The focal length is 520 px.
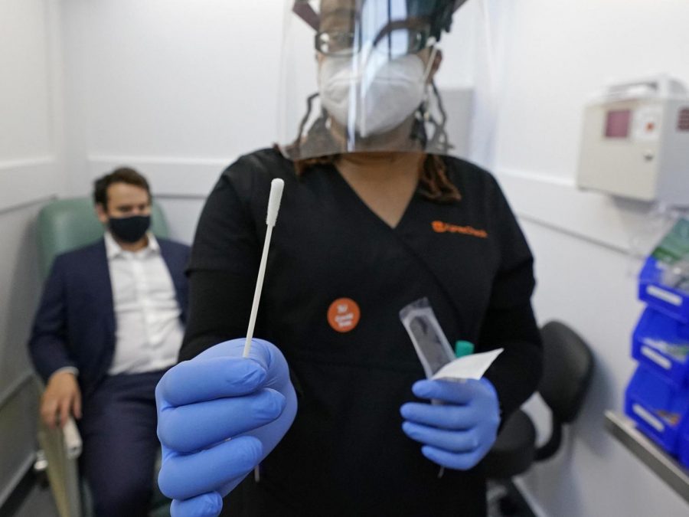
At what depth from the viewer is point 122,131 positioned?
212 cm

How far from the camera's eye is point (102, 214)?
5.66 feet

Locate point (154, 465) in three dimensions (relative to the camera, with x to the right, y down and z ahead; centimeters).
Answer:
(-48, 53, 133)

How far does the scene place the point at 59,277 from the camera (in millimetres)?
1589

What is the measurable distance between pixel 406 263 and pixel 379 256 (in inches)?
1.5

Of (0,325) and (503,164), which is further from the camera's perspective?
(503,164)

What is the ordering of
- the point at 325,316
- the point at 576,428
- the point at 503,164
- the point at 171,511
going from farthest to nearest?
the point at 503,164
the point at 576,428
the point at 325,316
the point at 171,511

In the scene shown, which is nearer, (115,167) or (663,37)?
(663,37)

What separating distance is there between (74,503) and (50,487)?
66cm

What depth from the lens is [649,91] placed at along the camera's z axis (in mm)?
1070

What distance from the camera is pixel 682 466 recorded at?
837 mm

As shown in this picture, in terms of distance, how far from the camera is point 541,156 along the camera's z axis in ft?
5.53

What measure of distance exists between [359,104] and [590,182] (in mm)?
793

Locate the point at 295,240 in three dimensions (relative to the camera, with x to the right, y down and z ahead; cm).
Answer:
(-6, -2, 69)

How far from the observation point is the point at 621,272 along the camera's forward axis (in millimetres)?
1271

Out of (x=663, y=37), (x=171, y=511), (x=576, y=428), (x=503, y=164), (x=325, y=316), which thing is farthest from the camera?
(x=503, y=164)

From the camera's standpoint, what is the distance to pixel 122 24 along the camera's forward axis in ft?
6.69

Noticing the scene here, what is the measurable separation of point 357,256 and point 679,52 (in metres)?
0.90

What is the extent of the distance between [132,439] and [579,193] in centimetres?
137

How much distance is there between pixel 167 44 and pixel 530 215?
1534 mm

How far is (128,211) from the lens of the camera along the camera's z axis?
5.60ft

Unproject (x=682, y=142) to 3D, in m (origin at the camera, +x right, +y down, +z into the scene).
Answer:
(0.66, -0.23, 1.02)

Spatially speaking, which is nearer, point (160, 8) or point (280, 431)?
point (280, 431)
